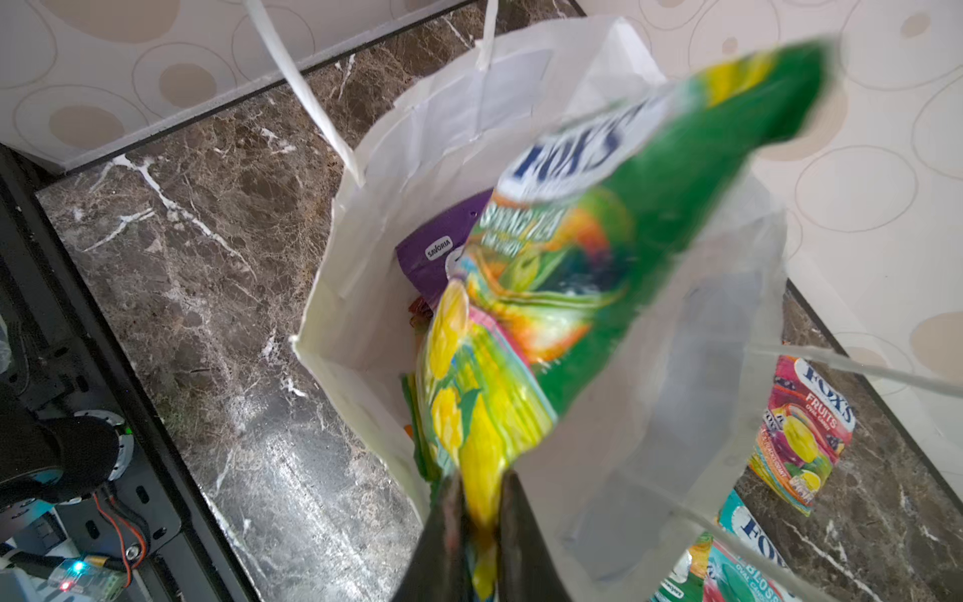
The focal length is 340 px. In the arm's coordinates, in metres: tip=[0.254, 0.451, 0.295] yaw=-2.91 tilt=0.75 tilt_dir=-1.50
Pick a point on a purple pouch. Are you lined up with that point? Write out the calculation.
Purple pouch: pixel (438, 250)
Going straight down, the gripper lands at: (477, 490)
Gap right in the image ≈ -0.010 m
Gap up in the image ≈ 0.116 m
Image right, in the arm's axes = (cos(yaw), sin(yaw)) = (cos(-2.91), sin(-2.91)) = (-0.973, -0.230)
Image up, in the arm's axes = (-sin(yaw), cos(yaw)) = (0.230, -0.973)
Move = gap right * image right + gap up * image up = -0.010 * (-0.973, -0.230) + 0.116 * (0.230, -0.973) = (0.036, -0.111) m
Goal = tip + move = (0.254, 0.451) + (0.036, -0.111) = (0.290, 0.340) m
Length of the move = sqrt(0.036^2 + (-0.111)^2) = 0.117 m
Lined up (within 0.02 m)? 0.117 >= 0.02, so no
